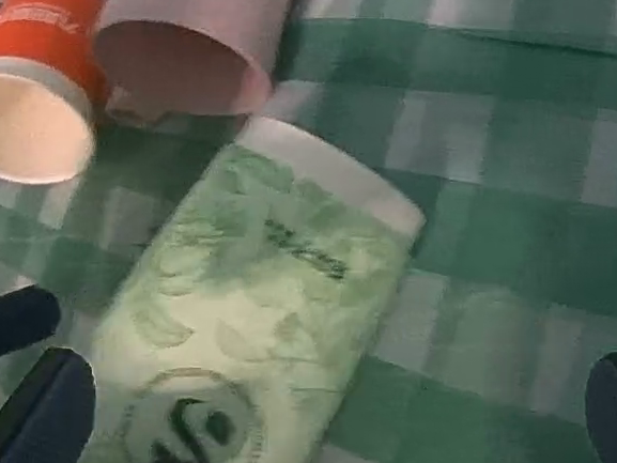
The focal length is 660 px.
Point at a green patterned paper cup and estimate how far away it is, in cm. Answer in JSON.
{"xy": [230, 345], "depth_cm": 15.9}
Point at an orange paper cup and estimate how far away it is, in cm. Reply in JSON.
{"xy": [40, 79], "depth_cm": 28.2}
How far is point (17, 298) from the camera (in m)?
0.190
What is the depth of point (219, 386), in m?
0.157
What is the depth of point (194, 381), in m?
0.156
